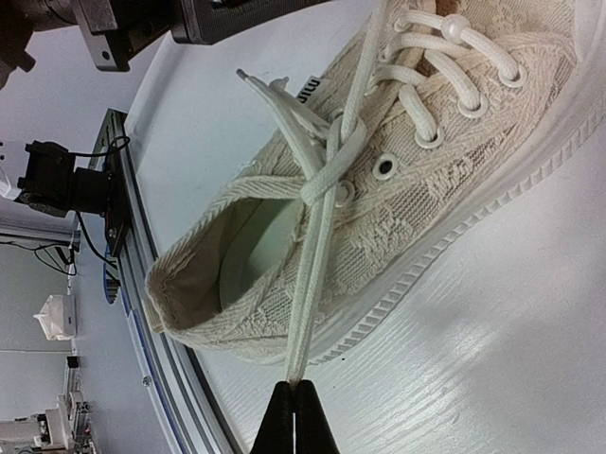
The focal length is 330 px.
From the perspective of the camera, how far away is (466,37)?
0.08 m

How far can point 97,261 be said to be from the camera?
1.617ft

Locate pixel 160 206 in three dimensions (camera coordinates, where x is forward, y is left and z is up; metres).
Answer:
(0.336, 0.148, 0.024)

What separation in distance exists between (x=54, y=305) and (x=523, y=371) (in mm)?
814

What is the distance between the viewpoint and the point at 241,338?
108 millimetres

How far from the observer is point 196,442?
0.740ft

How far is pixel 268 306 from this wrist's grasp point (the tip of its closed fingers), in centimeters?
2.9

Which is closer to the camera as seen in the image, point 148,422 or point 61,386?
point 148,422

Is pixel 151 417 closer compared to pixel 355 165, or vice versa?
pixel 355 165

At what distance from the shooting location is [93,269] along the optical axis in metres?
0.51

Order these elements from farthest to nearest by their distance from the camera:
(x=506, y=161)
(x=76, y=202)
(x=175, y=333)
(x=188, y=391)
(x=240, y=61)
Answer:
(x=76, y=202), (x=240, y=61), (x=188, y=391), (x=175, y=333), (x=506, y=161)

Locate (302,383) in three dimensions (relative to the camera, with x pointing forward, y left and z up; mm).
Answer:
(87, -2, -45)

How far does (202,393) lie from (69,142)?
54.4 cm

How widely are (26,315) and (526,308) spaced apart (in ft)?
6.25

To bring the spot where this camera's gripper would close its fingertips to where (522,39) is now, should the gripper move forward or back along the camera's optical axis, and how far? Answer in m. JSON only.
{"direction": "back", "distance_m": 0.026}

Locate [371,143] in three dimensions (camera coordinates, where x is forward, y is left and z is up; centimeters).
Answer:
(8.8, -2.1, 2.4)

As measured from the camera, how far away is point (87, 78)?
1.454 ft

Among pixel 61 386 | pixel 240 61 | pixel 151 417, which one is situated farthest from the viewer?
pixel 61 386

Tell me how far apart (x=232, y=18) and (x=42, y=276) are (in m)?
1.83

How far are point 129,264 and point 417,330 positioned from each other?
34.1 centimetres

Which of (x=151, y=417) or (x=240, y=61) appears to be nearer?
(x=240, y=61)

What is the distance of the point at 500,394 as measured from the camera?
10.2cm

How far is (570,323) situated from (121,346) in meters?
0.46

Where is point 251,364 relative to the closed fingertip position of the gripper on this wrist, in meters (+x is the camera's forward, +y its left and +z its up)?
(0.111, 0.032, -0.041)

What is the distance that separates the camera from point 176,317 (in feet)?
0.40

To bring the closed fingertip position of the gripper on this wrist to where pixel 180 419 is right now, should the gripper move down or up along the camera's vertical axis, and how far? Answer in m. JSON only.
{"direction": "down", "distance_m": 0.119}

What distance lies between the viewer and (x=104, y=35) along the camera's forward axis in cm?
8.0
